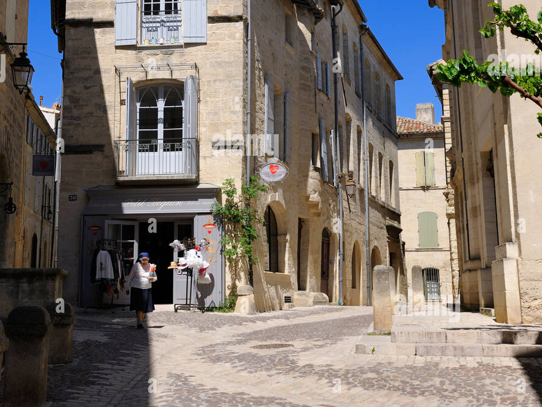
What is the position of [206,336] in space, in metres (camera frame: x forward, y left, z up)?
(12.30, 1.05, -2.16)

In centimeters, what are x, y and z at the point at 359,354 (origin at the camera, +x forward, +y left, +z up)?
(888, -103, -176)

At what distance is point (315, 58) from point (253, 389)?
1743 centimetres

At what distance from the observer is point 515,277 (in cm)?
998

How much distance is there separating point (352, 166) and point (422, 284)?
13.4 meters

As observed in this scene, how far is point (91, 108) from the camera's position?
18316mm

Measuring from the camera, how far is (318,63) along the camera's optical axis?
24.0 metres

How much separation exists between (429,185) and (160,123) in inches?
874

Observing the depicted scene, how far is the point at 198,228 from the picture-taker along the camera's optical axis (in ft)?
56.8

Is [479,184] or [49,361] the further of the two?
[479,184]

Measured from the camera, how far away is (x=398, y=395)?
21.4ft

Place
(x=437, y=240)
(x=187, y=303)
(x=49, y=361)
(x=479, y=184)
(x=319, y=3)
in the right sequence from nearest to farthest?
(x=49, y=361) < (x=479, y=184) < (x=187, y=303) < (x=319, y=3) < (x=437, y=240)

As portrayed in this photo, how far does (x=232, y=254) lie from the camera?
56.3ft

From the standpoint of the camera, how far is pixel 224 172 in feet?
58.3

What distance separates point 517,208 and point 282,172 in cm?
915

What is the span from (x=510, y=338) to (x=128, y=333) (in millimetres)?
6026

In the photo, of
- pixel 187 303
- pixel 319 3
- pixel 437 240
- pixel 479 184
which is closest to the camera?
pixel 479 184

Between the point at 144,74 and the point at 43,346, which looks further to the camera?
the point at 144,74

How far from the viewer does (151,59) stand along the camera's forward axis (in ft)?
60.4

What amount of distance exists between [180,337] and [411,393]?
19.4 ft

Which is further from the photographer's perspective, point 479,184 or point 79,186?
point 79,186

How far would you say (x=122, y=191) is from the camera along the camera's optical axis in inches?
703

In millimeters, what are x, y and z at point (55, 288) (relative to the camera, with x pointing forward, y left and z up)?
(8947, 2581, -1014)
